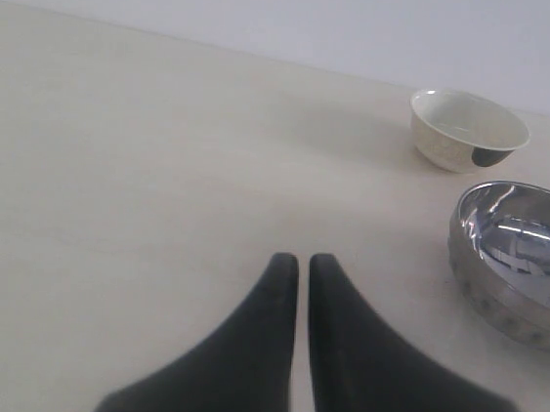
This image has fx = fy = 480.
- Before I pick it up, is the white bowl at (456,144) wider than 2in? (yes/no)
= yes
